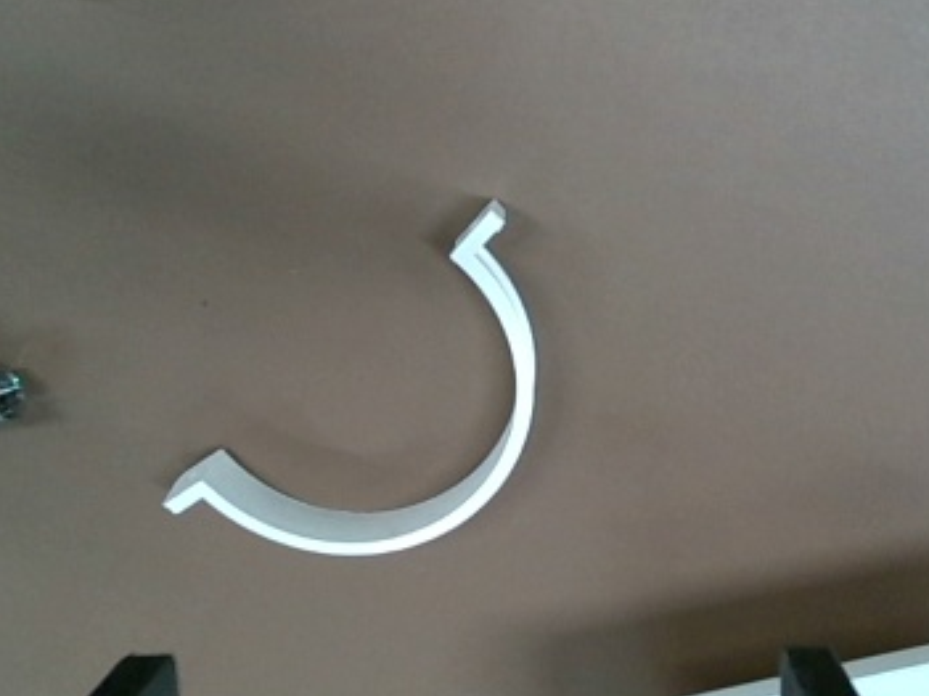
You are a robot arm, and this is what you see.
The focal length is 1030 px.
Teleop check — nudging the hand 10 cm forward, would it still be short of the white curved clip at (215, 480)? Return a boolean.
True

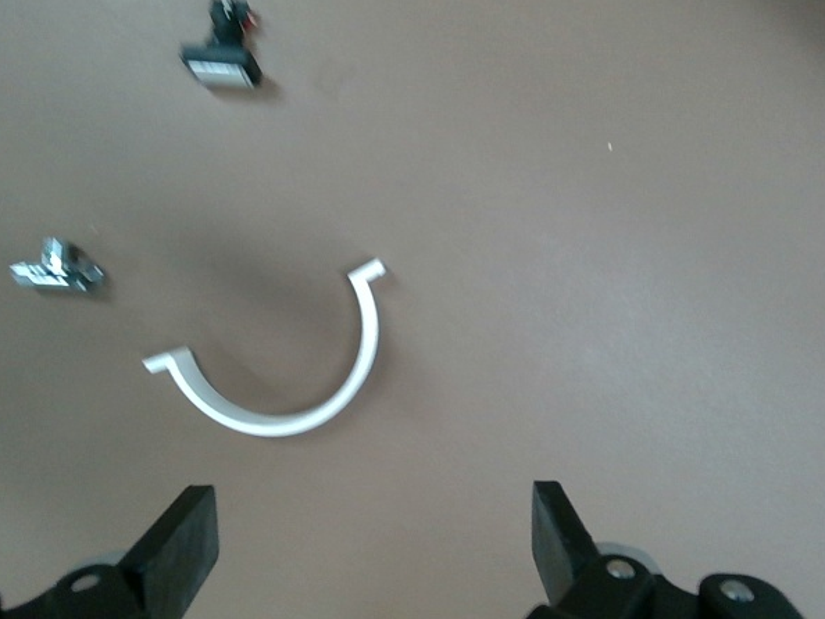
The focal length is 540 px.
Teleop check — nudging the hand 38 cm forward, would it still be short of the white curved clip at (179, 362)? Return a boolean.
False

